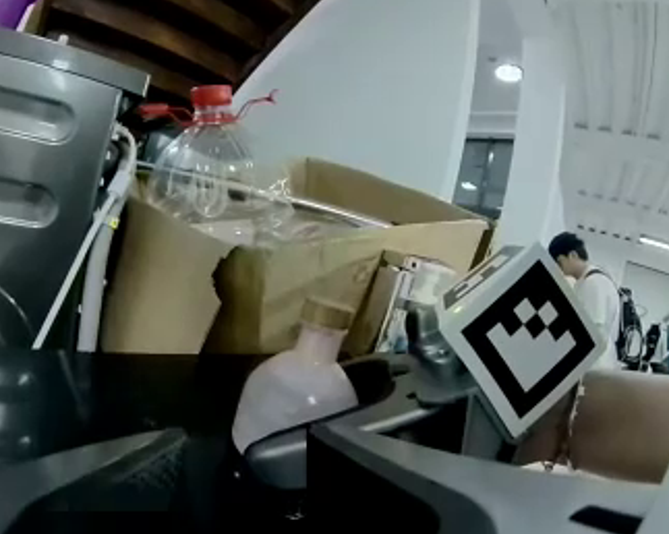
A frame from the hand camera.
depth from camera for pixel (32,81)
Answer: around 19.8 cm
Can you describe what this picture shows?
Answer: A gripper is next to a pale bottle, with a cardboard box, a large clear plastic bottle with a red cap, a cube bearing a black-and-white marker, and a person in the background of an indoor space.
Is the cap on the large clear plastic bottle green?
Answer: No, it is red.
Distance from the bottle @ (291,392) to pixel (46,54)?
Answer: around 40.6 cm
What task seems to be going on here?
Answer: The gripper seems to be grasping or handling a pale bottle.
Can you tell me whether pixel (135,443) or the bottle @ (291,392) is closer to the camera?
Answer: pixel (135,443)
